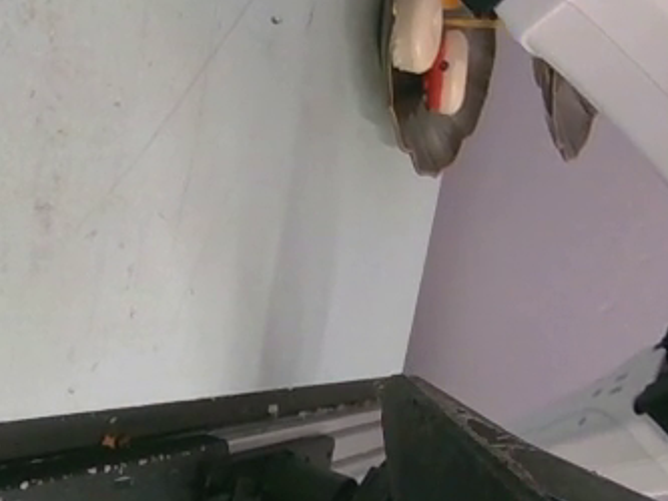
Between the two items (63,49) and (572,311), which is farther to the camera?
(572,311)

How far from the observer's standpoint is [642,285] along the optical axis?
2.842ft

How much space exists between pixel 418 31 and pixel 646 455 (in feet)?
1.23

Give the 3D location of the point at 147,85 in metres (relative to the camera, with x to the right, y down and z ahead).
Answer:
(-0.102, -0.090, 0.460)

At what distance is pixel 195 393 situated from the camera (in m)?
0.56

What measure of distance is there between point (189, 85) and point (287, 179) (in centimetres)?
14.0

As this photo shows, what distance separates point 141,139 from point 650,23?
0.25m

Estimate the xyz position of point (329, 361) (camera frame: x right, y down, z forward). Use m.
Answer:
(-0.007, 0.095, 0.740)

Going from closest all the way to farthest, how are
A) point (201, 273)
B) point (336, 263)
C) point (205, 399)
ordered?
point (201, 273)
point (205, 399)
point (336, 263)

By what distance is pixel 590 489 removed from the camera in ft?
0.32

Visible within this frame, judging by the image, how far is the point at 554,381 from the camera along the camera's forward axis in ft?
2.93

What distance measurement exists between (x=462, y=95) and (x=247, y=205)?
0.28 meters

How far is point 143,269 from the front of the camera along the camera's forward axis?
0.48m

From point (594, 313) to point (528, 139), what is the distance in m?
0.18

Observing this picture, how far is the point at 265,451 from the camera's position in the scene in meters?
0.64

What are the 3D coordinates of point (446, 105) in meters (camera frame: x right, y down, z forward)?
(0.089, -0.121, 0.759)

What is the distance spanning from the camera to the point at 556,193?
0.90 meters

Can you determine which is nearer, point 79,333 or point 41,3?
point 41,3

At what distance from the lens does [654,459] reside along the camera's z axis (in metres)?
0.43

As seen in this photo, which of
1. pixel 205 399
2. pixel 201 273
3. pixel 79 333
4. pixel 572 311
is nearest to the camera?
pixel 79 333

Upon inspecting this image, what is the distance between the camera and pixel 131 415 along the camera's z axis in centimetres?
50.9

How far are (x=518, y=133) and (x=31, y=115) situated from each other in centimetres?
62.6

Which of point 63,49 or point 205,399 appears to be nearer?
point 63,49
